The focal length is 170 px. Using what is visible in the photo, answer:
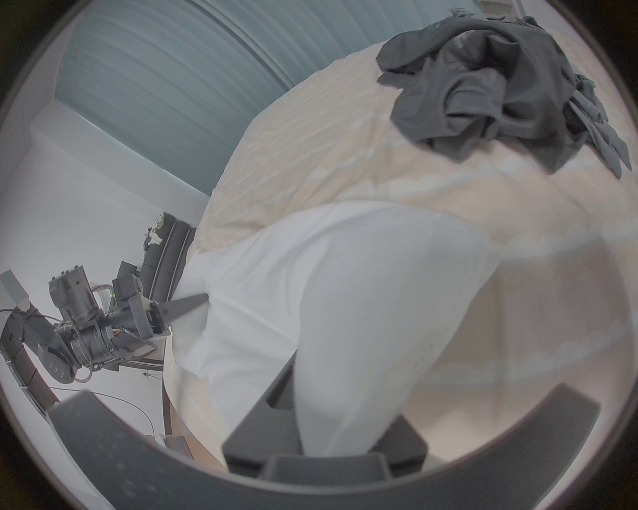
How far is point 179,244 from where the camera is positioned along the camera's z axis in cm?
155.0

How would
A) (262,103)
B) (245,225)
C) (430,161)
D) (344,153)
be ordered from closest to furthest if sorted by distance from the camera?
1. (430,161)
2. (344,153)
3. (245,225)
4. (262,103)

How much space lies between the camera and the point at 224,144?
1.374 m

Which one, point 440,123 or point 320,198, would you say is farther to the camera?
point 320,198

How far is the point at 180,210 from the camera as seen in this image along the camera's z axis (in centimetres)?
160.1

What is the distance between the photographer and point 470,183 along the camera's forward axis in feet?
0.359

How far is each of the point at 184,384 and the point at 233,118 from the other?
5.774 feet

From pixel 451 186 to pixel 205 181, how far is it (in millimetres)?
2327

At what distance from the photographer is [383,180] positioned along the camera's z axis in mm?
160

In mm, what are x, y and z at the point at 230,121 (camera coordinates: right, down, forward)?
(-774, -1171, 1161)

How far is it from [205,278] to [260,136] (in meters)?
0.572

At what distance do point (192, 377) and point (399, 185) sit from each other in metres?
0.406

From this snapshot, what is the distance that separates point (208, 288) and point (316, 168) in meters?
0.235

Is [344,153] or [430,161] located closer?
[430,161]

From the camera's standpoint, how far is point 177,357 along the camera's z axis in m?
0.191

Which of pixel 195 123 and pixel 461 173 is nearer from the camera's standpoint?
pixel 461 173

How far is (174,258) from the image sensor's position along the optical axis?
1.476m

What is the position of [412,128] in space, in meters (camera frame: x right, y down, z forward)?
(0.103, -0.139, 0.147)

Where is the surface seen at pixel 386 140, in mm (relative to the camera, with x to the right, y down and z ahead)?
(84, -140, 178)

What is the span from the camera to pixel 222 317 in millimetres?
197

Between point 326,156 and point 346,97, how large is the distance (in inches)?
8.66

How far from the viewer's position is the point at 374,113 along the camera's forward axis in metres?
0.212

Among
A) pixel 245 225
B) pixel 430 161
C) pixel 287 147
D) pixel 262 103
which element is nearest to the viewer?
pixel 430 161
